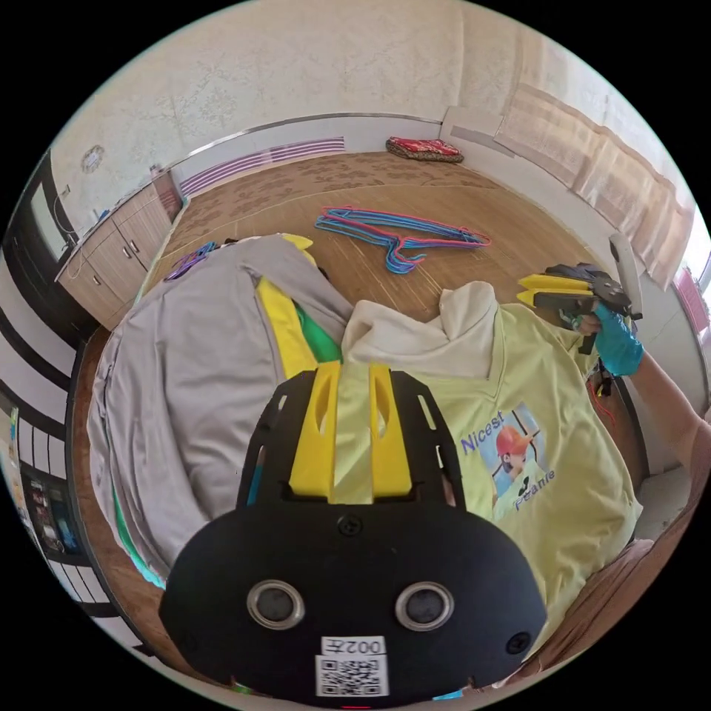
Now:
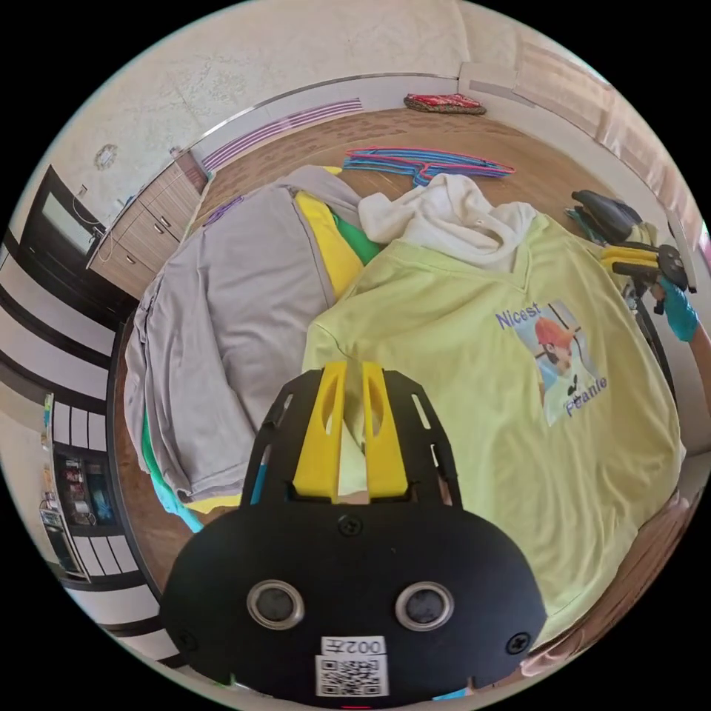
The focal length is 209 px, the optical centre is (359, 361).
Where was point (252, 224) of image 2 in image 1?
[211, 305]
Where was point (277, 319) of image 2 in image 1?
[240, 440]
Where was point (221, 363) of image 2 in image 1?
[187, 478]
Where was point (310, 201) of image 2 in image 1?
[274, 295]
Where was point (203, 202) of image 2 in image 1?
[173, 234]
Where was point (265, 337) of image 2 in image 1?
[230, 457]
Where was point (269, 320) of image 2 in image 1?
[233, 439]
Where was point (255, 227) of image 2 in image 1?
[214, 310]
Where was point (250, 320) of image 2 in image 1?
[213, 435]
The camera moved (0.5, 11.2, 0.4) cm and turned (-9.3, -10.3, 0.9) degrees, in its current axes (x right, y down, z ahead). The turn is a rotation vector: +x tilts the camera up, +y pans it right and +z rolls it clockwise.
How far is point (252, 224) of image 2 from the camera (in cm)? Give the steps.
In image 1: (211, 305)
Lens distortion: too large to triangulate
Depth by eye: about 30.5 cm
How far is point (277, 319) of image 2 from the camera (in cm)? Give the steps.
In image 1: (240, 440)
Lens distortion: too large to triangulate
Depth by eye: about 25.0 cm
